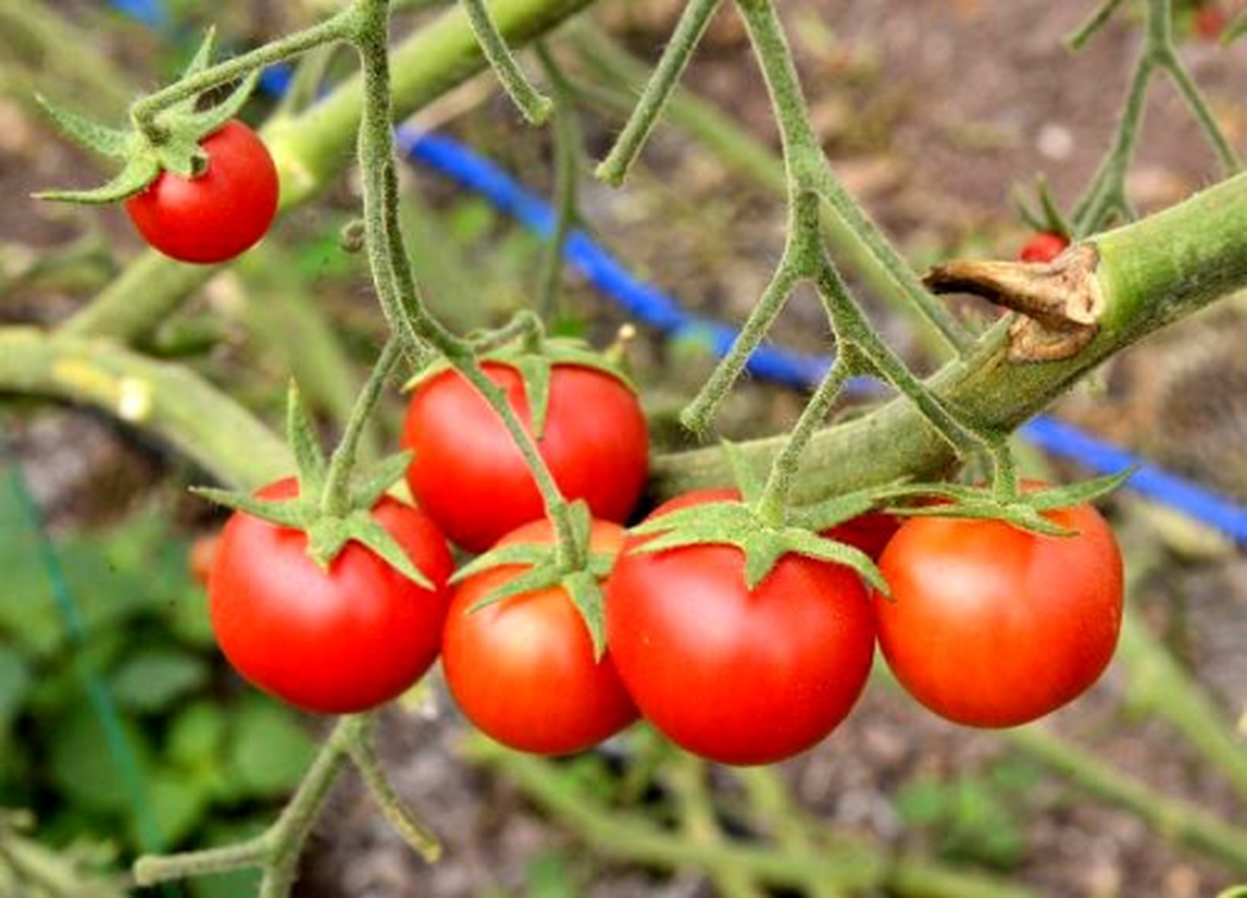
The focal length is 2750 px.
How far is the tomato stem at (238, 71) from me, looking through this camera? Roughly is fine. 30 centimetres
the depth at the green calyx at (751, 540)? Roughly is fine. 31 centimetres
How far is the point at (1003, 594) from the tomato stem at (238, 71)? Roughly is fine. 10 centimetres
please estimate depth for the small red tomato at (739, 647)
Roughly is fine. 31 centimetres
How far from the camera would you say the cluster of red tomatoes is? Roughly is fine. 31 centimetres
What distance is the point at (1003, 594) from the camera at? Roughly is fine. 31 centimetres
